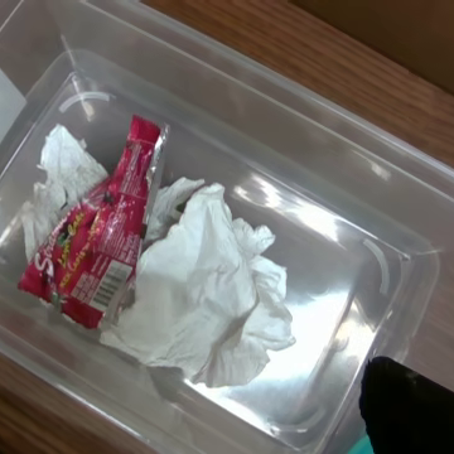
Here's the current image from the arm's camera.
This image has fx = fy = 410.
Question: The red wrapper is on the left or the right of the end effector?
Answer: left

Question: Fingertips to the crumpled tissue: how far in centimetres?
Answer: 17.2

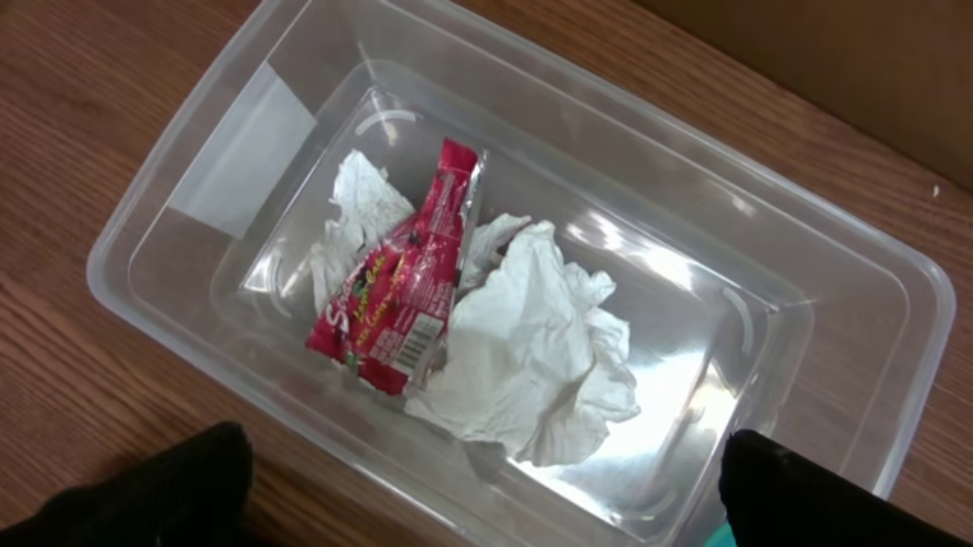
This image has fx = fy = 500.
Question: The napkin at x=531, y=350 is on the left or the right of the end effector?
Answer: right

